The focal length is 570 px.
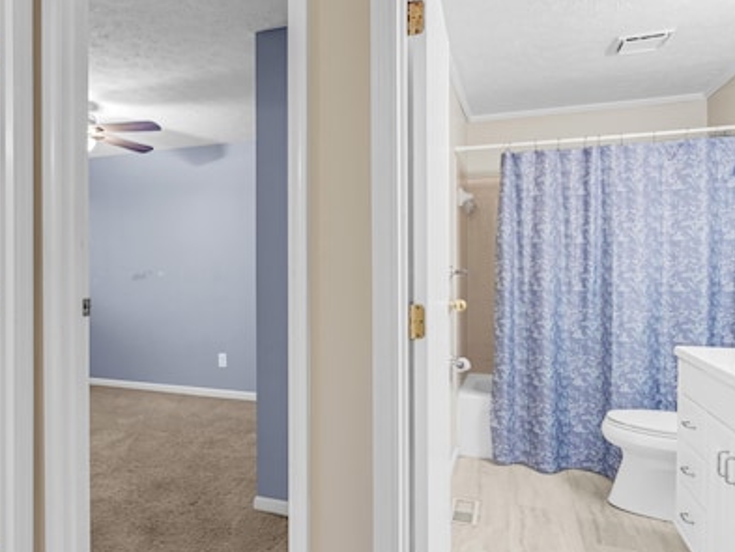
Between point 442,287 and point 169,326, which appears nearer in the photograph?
point 442,287

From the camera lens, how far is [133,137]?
5.00 meters

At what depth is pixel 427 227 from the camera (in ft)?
4.75

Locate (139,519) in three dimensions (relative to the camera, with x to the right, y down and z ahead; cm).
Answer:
(-107, 114, 259)

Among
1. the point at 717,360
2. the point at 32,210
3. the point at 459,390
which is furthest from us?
the point at 459,390

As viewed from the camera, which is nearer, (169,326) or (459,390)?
(459,390)

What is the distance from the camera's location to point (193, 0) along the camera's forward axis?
8.19 feet

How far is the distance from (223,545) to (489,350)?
8.43 feet

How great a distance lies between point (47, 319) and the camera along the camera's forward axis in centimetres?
165

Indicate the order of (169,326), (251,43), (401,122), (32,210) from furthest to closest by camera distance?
(169,326)
(251,43)
(32,210)
(401,122)

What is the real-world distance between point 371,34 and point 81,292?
1.16 meters

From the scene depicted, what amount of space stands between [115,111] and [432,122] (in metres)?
3.44

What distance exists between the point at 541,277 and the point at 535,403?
0.75 m

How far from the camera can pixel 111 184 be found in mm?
5550

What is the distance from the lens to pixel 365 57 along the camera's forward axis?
1.36m

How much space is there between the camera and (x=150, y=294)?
5472 millimetres

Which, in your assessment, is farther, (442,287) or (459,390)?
(459,390)

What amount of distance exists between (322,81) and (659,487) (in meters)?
2.55

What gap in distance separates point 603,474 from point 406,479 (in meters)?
2.51

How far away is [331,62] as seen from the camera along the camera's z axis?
1.38 metres

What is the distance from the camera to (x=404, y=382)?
1357 millimetres

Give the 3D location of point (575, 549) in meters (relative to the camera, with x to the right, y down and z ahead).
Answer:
(0.86, 1.14, 2.52)

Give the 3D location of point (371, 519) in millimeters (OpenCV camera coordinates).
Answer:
(4, 566, 1343)
